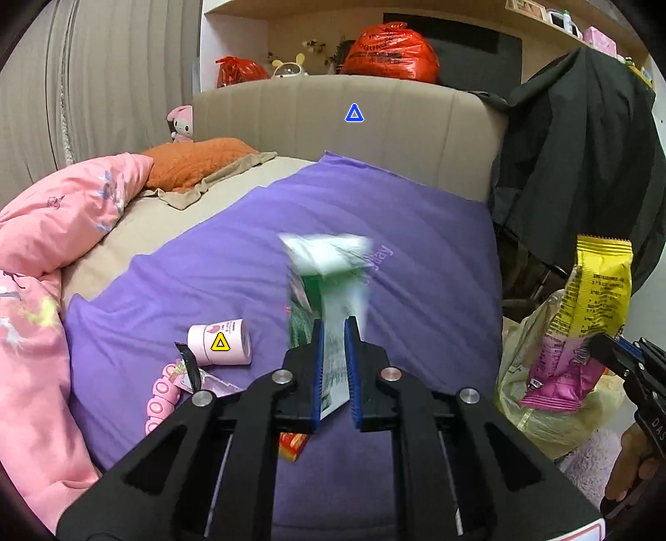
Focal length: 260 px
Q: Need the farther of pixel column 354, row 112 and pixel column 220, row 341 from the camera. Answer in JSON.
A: {"answer": "pixel column 354, row 112"}
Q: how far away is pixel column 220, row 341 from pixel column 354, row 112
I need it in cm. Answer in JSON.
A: {"answer_cm": 80.2}
